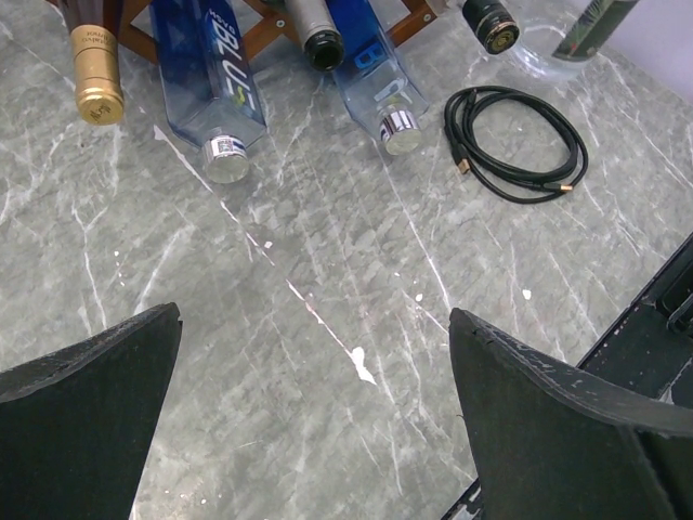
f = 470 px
Given a maximum fingertip travel of 50 centimeters, is the gold-foiled bottle located at (99,102) out of reach of the gripper?
no
For the rack located at (274,27) to come in line with the fixed gripper, does it have to move right?
yes
With the rack located at (274,27) as the destination, does the gold-foiled bottle located at (99,102) travel closer to the camera or farther from the camera?
farther
